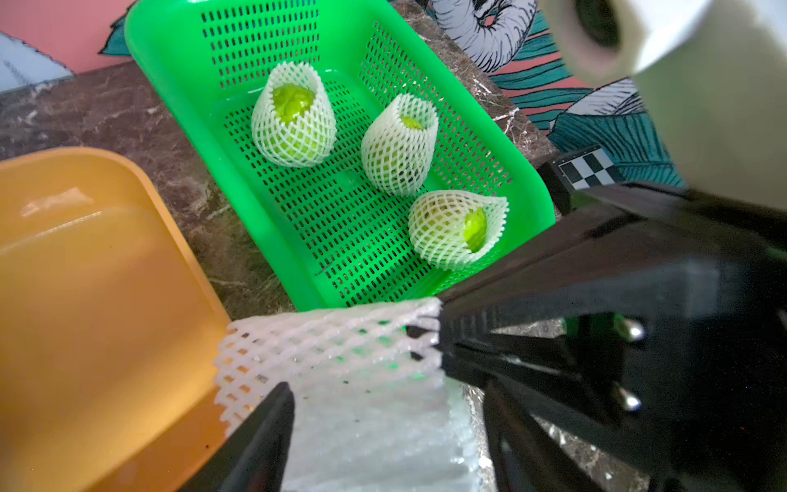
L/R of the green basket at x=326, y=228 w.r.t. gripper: Left.
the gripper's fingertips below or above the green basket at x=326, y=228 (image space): Below.
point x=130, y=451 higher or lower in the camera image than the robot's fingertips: Lower.
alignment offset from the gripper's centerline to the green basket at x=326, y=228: 2.5 in to the left / 1.4 in down.
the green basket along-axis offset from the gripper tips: 8.2 in.
